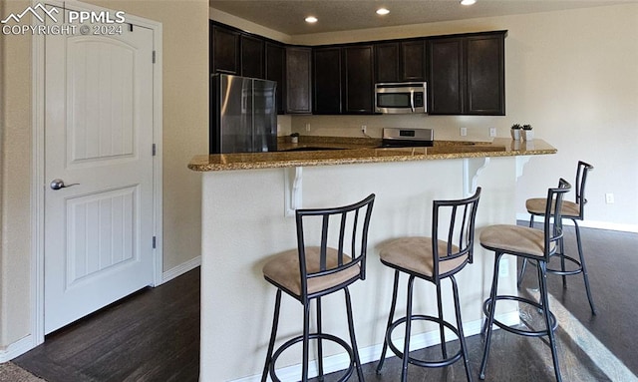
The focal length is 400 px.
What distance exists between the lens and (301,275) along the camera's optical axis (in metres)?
1.58

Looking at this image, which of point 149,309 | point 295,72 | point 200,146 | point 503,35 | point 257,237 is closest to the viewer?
point 257,237

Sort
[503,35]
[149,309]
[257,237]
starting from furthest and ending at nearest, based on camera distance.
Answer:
1. [503,35]
2. [149,309]
3. [257,237]

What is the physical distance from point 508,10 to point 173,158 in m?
4.41

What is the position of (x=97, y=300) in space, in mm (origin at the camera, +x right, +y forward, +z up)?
(-1542, 2812, -762)

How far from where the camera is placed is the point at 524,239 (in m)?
2.16

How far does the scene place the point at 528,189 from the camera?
5445mm

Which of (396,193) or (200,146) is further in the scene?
(200,146)

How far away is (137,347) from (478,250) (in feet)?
7.00

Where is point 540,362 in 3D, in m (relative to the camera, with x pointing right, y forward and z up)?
(1.21, 2.21, -0.94)

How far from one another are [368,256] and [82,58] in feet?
7.19

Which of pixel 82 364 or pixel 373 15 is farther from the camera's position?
pixel 373 15

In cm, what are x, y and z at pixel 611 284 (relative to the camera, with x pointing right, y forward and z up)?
(238, 330, -76)

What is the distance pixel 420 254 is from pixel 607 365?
4.17 ft

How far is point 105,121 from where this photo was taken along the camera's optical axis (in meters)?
2.78

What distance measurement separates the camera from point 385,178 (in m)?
2.21

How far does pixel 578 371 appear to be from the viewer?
6.97ft

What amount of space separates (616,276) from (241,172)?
11.2 feet

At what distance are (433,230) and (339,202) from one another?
1.81ft

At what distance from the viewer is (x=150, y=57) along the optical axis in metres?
3.07

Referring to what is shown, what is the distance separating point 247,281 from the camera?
1.95m

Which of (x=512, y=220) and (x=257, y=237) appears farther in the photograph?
(x=512, y=220)

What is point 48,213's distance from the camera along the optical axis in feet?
8.00
